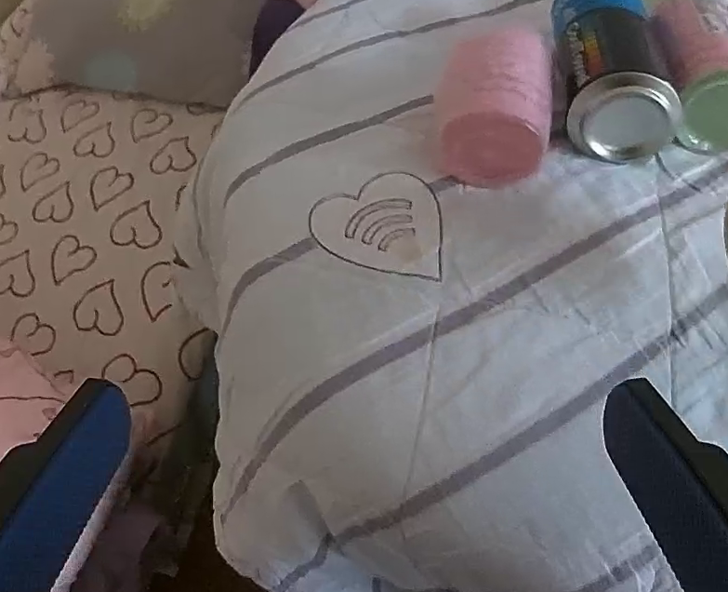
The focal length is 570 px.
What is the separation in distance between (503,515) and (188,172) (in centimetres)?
79.9

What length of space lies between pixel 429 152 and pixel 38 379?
19.28 inches

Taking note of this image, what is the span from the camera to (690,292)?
9.62 inches

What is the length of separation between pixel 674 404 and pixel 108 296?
2.427 ft

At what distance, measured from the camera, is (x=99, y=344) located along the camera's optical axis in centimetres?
72.6

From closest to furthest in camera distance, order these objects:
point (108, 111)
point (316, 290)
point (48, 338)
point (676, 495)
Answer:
1. point (676, 495)
2. point (316, 290)
3. point (48, 338)
4. point (108, 111)

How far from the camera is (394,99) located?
0.32 metres

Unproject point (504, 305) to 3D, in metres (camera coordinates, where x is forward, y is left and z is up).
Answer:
(0.246, -0.061, -0.005)

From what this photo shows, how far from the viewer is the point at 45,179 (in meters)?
0.90

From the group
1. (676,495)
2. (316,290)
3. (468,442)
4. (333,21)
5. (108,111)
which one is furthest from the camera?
(108,111)

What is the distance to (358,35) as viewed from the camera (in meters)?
0.35

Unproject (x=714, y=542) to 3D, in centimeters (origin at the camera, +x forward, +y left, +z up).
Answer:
(6.9, -5.2, -3.9)

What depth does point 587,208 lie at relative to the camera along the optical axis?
0.27 meters

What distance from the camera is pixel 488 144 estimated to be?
25.9 cm

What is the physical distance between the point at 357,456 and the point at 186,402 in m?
0.53

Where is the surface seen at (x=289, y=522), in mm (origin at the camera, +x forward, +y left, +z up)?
(268, 36, -113)

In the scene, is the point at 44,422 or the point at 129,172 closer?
the point at 44,422

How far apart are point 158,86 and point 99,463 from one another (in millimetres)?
1016

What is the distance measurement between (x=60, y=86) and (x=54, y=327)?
59.0 cm

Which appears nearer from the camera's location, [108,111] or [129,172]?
[129,172]

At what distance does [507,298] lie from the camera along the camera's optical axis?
0.813 feet

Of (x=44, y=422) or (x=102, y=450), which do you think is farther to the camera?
(x=44, y=422)

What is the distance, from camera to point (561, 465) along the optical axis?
8.22 inches
